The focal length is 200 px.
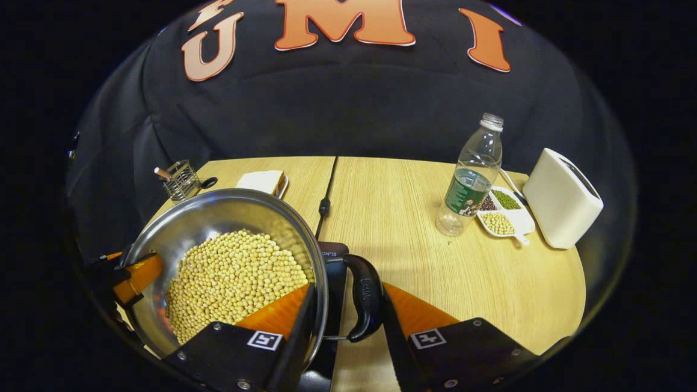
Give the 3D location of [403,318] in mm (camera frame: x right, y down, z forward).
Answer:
(31, 74, 85)

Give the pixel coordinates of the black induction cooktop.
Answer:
[335,266]

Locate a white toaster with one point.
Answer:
[562, 199]

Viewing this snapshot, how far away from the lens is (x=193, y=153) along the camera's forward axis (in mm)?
667

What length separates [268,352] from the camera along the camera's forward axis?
49 millimetres

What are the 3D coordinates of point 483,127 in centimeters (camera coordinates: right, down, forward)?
(18.3, -11.3, 21.0)

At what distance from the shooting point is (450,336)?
0.06 metres

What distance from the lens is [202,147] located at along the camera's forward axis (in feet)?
2.17

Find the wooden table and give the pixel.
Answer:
(415, 253)

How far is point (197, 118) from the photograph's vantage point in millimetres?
567

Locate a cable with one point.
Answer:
(323, 205)

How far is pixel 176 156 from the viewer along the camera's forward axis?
25.68 inches

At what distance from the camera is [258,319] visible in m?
0.08

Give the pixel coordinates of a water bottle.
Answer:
(469, 180)

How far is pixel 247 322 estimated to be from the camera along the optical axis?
2.97 inches
